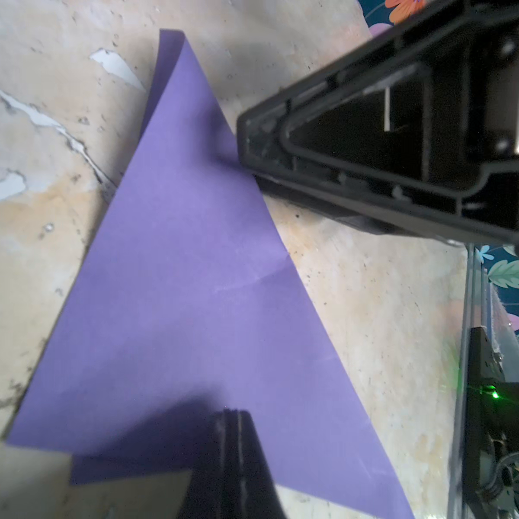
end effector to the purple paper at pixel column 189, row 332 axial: 1.4 cm
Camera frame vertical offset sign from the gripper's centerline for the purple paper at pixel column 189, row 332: Up
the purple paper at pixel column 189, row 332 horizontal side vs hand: Left
